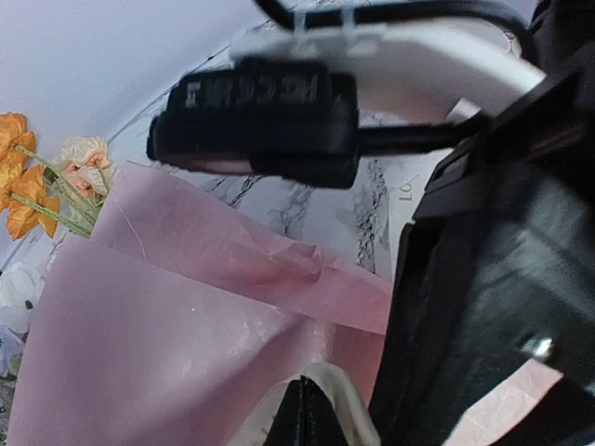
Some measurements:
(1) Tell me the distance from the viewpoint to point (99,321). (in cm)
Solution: About 11.0 centimeters from the camera.
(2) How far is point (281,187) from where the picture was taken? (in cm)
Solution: The depth is 24.1 centimeters.
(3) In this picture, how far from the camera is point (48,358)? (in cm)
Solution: Roughly 9.5 centimeters from the viewpoint.
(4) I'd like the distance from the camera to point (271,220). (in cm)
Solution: Estimated at 22.7 centimeters.
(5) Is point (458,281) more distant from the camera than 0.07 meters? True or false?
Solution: False.
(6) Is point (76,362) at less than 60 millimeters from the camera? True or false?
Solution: False.
